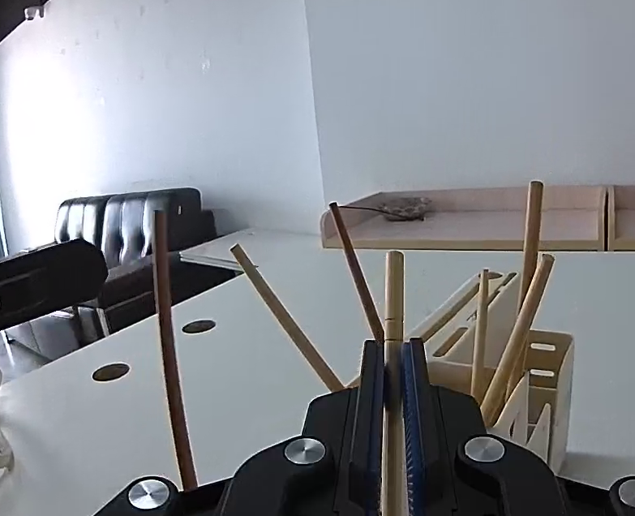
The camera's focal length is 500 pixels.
<question>camera to the point @ column 542, row 369 distance pls
[metres]</question>
<answer>0.33 m</answer>
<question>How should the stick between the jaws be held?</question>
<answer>Firmly, without snapping it.</answer>
<question>Compute the norm of the vector from the point @ column 542, row 369 to the spot at column 433, row 159. [metres]</question>
<answer>1.40 m</answer>
<question>What's the range from the camera to the spot at column 433, row 159 (metres)?</question>
<answer>1.65 m</answer>
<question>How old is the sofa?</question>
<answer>I can't tell the sofa's age from the photo.</answer>
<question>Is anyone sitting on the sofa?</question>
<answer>No, nobody can be seen sitting on it.</answer>
